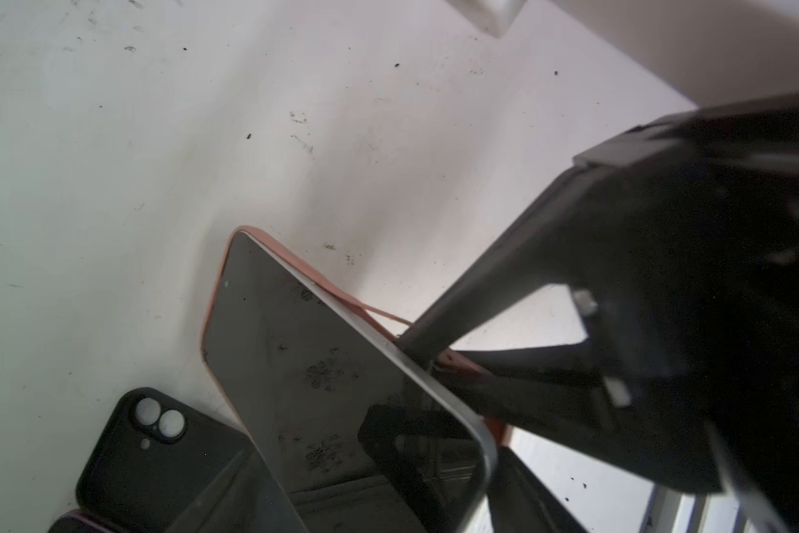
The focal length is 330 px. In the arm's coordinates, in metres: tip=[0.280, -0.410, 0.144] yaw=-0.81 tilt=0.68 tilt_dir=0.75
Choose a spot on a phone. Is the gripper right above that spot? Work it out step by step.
Phone: pixel (378, 451)
Going straight down, the gripper lands at: (373, 462)
Gap right in the image ≈ 0.001 m
Gap up in the image ≈ 0.003 m
Image right, in the arm's axes = (cos(yaw), sin(yaw)) = (cos(-0.81), sin(-0.81)) = (0.689, -0.724)
Image up, in the arm's axes = (-sin(yaw), cos(yaw)) = (0.724, 0.689)
Move = gap right × image right + gap up × image up = 0.001 × (0.689, -0.724) + 0.003 × (0.724, 0.689) = (0.003, 0.001) m
Goal = tip + move = (0.280, -0.410) + (0.003, 0.001) = (0.283, -0.409) m
Distance to move = √(0.003² + 0.001²) = 0.003 m
Lined up (within 0.02 m)? 0.003 < 0.02, so yes
